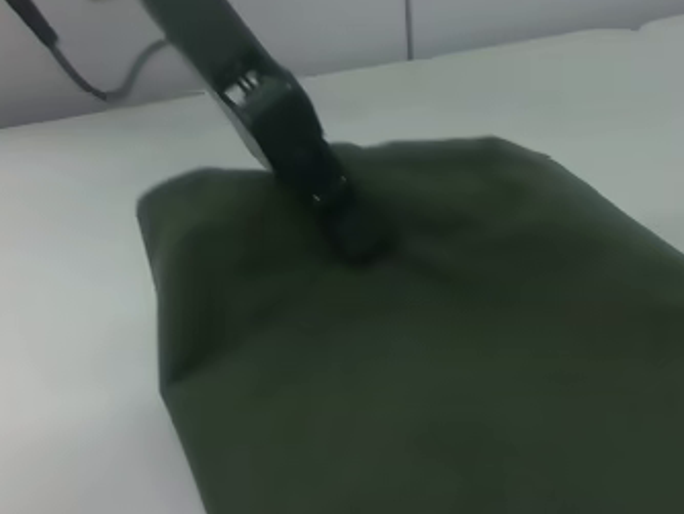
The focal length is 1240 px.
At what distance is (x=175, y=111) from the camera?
0.802 meters

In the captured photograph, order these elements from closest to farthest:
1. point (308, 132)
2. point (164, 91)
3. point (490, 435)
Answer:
1. point (490, 435)
2. point (308, 132)
3. point (164, 91)

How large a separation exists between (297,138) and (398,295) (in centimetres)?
7.9

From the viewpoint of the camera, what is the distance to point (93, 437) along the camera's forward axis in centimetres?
45.2

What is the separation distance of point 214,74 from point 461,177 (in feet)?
0.597

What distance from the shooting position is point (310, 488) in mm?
400

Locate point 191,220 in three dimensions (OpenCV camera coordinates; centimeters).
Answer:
(-6.8, -1.7, 55.9)

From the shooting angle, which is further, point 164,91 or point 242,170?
point 164,91

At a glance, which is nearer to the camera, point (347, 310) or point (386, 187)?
point (347, 310)

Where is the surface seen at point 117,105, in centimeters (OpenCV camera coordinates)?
(-14.9, -10.1, 83.2)

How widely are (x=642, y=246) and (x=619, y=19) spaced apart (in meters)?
0.415

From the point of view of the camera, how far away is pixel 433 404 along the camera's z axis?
43.8cm

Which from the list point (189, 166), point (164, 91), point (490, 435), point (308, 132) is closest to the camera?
point (490, 435)

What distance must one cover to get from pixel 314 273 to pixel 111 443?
0.412 feet

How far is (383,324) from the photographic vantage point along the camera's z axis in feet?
1.617

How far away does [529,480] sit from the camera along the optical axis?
393 millimetres

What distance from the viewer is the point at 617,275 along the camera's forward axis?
20.06 inches

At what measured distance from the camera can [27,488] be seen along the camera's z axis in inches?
16.84

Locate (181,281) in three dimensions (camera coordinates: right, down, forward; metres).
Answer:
(-0.067, 0.010, 0.523)

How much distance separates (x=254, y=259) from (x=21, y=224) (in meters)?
0.169

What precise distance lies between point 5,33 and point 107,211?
20.9cm

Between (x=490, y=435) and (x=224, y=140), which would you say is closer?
(x=490, y=435)

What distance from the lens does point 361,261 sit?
540mm
